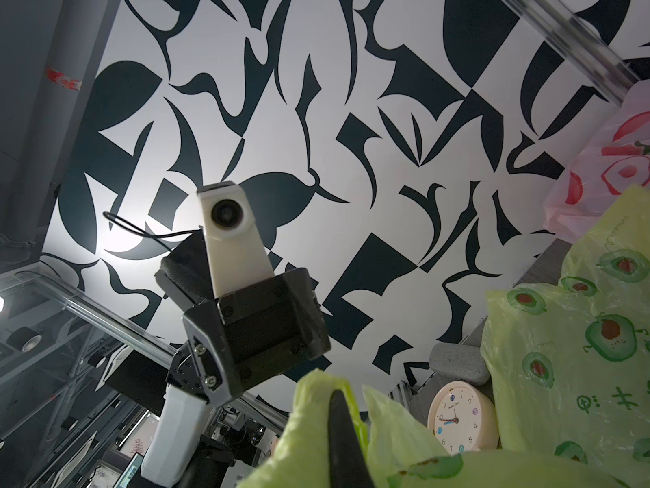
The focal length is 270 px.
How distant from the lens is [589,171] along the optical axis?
0.454 m

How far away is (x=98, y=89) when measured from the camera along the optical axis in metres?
0.567

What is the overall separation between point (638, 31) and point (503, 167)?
244 millimetres

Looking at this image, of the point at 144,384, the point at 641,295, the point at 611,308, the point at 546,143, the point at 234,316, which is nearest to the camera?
the point at 234,316

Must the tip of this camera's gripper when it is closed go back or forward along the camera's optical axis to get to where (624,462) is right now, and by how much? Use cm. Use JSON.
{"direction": "forward", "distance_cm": 17.4}

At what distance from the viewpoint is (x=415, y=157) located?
22.07 inches

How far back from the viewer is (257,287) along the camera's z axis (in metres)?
0.223

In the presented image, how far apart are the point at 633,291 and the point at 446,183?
325 millimetres

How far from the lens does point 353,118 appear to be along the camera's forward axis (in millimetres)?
549

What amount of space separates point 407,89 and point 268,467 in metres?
0.595

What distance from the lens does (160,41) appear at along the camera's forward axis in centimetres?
53.8

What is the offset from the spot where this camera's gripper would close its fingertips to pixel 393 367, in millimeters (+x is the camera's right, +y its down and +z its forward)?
(174, 248, 603)

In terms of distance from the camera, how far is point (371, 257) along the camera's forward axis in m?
0.625

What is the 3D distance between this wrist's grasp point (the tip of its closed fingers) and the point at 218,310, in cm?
13.8

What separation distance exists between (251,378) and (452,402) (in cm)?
44.3

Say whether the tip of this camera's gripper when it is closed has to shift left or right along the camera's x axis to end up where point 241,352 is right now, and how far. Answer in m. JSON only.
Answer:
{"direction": "left", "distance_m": 0.066}

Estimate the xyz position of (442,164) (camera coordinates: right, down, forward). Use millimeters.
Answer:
(246, -154, 561)

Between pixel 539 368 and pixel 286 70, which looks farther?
pixel 286 70

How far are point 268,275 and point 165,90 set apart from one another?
1.719 ft

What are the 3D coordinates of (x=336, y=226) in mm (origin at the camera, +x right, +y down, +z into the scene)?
(26, -36, 610)

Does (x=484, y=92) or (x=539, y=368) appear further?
(x=484, y=92)

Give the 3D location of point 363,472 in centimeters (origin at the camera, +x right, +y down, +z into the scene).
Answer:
(0.9, 5.0, 6.3)

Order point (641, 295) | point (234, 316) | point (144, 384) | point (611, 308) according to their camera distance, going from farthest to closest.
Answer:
point (144, 384), point (611, 308), point (641, 295), point (234, 316)

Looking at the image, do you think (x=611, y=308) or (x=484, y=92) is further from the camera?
(x=484, y=92)

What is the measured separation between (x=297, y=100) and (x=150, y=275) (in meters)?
0.508

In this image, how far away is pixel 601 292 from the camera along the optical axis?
1.199 feet

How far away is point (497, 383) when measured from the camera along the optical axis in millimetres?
425
